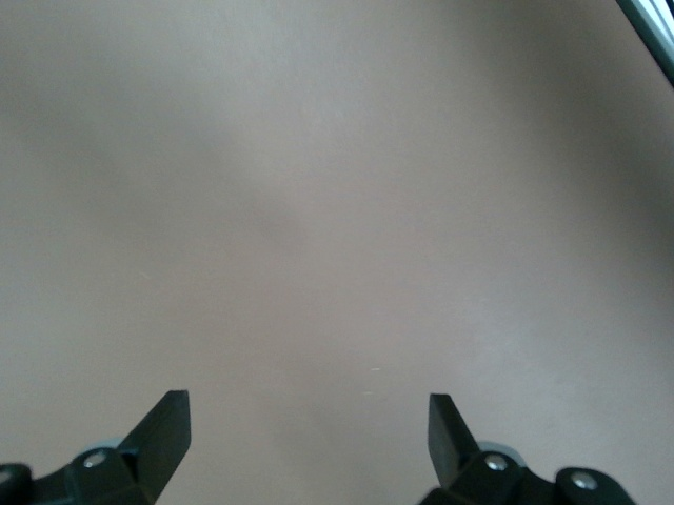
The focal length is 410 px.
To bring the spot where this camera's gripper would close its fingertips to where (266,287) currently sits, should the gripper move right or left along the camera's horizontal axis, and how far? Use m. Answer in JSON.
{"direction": "left", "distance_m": 0.052}

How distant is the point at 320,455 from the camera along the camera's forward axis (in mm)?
366

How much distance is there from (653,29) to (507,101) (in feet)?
0.368

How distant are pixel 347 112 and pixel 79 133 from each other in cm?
23.1

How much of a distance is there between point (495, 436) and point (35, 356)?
42.1 cm

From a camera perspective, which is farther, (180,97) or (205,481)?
(205,481)

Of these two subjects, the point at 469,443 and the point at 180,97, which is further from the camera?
the point at 180,97

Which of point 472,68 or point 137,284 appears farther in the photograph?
point 137,284

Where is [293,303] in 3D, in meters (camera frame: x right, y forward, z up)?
(-0.040, 0.355, -0.043)

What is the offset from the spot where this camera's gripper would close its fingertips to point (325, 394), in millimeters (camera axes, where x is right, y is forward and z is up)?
(-1, 197, -64)

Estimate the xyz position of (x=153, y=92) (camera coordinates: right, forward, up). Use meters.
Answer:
(-0.158, 0.343, 0.138)

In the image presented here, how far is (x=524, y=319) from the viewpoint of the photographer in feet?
1.146

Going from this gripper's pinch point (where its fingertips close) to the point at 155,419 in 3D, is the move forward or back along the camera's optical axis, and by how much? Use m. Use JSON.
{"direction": "back", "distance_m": 0.037}

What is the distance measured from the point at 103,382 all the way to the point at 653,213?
50.1cm

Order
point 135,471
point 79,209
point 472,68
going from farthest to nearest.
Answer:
point 79,209
point 472,68
point 135,471

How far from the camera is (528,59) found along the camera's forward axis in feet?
1.083

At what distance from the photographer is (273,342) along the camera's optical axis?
358mm

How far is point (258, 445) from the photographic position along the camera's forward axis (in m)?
0.367

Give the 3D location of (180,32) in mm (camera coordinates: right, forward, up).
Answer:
(-133, 338, 186)

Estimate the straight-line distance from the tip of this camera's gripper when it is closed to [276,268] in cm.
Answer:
20.0

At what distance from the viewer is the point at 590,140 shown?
0.334 m

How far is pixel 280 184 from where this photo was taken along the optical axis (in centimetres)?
34.7

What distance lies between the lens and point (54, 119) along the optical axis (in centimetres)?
34.8

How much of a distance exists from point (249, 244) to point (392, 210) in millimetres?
126

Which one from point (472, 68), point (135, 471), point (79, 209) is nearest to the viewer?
point (135, 471)

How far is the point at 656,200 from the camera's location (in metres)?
0.336

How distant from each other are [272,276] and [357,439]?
0.541 feet
